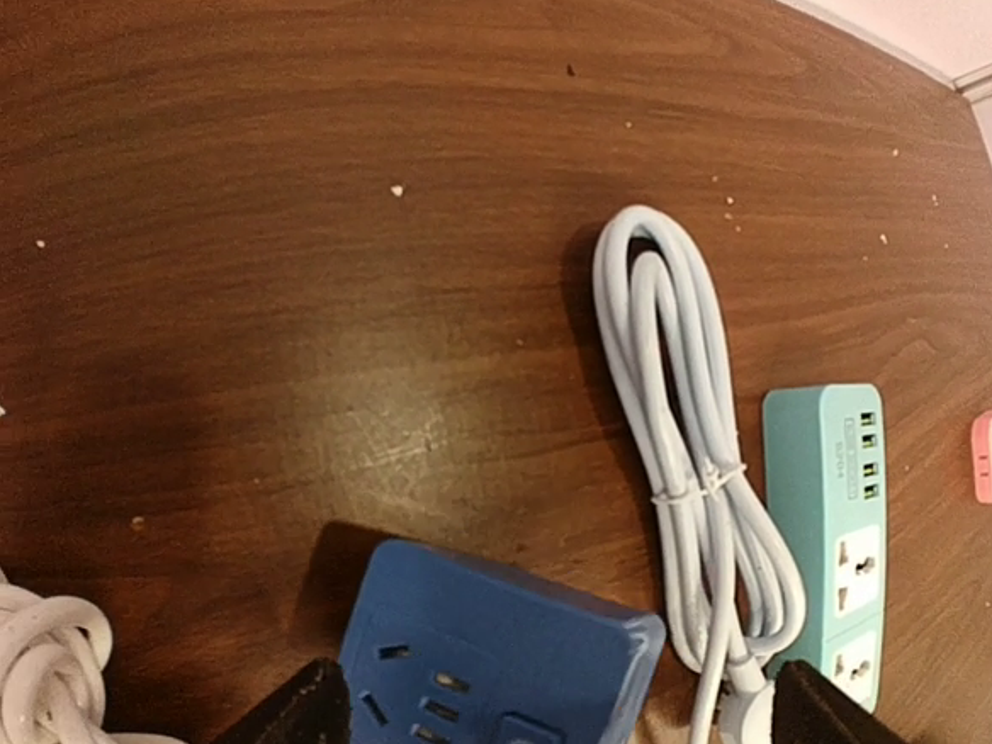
The axial distance from the jaws to the blue plug @ column 500, row 680 is 10 millimeters.
The distance separating the pink plug @ column 991, row 434 from the fingertips is 391 millimeters.
Relative to the gripper, the blue plug @ column 500, row 680 is on the left.
